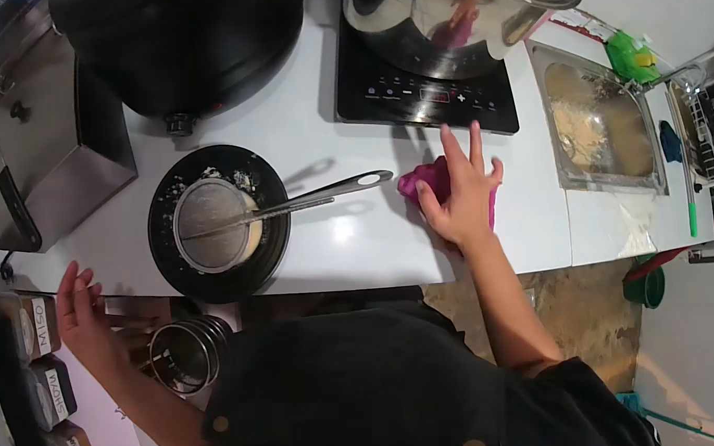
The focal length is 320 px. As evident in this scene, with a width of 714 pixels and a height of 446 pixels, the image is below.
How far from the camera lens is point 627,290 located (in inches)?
51.75

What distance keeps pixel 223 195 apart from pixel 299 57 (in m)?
0.259

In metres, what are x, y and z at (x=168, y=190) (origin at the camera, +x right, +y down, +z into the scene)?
(-0.252, -0.045, 0.371)

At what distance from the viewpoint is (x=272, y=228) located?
0.395 meters

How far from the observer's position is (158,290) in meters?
0.422

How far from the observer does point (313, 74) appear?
1.548ft

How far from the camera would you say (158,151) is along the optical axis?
1.442ft

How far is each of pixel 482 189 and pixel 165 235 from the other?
1.341 ft

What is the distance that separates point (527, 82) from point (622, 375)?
190.8 cm

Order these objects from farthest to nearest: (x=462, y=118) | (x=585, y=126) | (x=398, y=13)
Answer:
(x=585, y=126), (x=462, y=118), (x=398, y=13)

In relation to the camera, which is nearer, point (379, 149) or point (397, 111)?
point (397, 111)

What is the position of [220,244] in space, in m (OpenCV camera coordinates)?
(-0.183, 0.027, 0.400)

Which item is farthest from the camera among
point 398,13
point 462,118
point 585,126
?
point 585,126

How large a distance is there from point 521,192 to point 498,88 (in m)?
0.179

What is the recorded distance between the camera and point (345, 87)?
0.412m

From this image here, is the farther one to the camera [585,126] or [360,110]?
[585,126]

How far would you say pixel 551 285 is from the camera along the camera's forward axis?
1.336 meters

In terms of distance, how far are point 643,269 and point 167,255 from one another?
1952mm

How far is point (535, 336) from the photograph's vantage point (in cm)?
32.6

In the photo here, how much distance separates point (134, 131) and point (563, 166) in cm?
78.6

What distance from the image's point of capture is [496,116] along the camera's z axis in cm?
42.5

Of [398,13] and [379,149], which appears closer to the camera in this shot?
[398,13]

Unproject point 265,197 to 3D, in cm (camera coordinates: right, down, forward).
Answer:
(-11.9, -3.4, 40.5)
